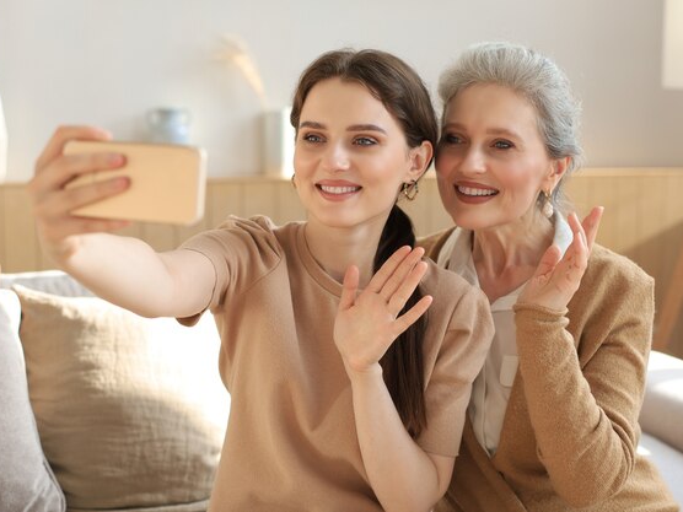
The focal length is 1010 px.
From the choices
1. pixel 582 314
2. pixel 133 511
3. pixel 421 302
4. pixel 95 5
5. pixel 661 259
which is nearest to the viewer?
pixel 421 302

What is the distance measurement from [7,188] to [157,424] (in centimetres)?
125

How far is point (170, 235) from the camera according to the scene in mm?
3155

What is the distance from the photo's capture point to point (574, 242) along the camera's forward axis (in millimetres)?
1419

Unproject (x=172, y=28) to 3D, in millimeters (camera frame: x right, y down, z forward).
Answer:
(-546, -735, 3268)

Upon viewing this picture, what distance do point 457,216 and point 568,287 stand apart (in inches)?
9.0

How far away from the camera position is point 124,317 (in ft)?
6.91

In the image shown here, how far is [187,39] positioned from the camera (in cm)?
329

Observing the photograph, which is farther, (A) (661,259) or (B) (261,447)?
(A) (661,259)

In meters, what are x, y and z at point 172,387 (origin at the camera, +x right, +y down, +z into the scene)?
(-0.35, 0.27, 2.08)

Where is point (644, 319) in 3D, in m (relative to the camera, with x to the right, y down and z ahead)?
(0.49, 0.10, 1.62)

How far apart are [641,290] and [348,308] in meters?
0.57

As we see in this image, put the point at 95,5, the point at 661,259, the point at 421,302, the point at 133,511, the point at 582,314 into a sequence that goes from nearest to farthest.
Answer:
1. the point at 421,302
2. the point at 582,314
3. the point at 133,511
4. the point at 95,5
5. the point at 661,259

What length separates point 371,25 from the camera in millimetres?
3507

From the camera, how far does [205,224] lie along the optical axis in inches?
126

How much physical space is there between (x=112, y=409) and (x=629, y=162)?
102 inches

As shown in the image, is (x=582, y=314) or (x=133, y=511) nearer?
(x=582, y=314)

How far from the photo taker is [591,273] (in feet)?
5.30

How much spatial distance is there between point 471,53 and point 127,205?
0.89 meters

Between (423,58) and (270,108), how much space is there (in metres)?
0.58

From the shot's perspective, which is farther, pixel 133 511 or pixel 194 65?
pixel 194 65

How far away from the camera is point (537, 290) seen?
4.76ft

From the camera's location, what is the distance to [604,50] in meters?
3.81
